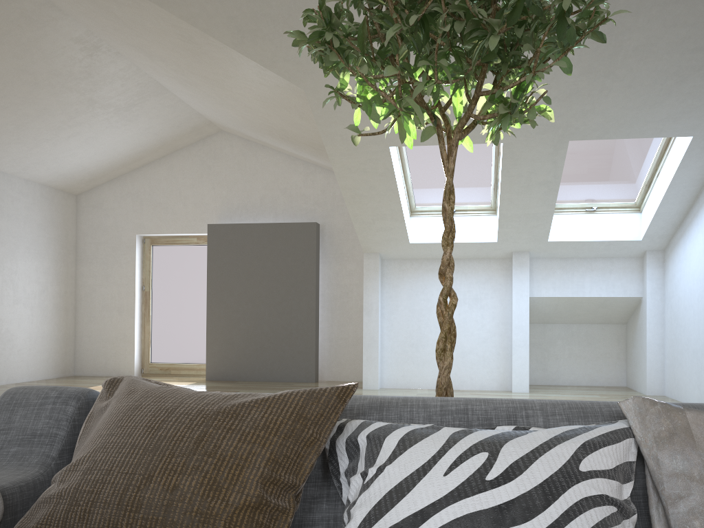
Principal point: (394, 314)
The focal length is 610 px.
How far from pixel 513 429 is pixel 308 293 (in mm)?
7591

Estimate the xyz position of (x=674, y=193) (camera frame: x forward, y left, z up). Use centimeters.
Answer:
(614, -282, 122)

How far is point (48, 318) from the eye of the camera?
8.77 meters

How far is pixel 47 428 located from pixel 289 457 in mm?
581

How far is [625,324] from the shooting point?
8230 millimetres

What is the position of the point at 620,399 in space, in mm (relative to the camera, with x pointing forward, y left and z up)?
(6843, -2537, -947)

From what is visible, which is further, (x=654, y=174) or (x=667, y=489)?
(x=654, y=174)

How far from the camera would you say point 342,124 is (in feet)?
17.9

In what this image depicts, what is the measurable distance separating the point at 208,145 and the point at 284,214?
159cm

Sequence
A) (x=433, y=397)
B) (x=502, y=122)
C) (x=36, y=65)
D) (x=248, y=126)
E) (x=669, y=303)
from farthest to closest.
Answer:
(x=248, y=126) > (x=669, y=303) > (x=36, y=65) > (x=502, y=122) > (x=433, y=397)

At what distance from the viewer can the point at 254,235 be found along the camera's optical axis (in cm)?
865

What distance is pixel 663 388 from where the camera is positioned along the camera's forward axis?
23.6ft

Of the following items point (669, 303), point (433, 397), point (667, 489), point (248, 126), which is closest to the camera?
point (667, 489)

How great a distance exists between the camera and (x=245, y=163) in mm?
9018

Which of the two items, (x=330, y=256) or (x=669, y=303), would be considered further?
(x=330, y=256)

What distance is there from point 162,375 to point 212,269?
6.34ft

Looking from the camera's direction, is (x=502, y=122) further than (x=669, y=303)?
No

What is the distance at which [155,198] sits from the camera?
30.2 ft

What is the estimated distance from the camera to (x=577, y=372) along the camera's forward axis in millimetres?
8308

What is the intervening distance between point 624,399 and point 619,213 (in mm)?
2133

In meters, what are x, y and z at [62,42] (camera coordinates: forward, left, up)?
(6.02, 3.27, 2.68)

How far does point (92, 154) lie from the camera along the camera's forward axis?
328 inches

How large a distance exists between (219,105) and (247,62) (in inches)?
99.0
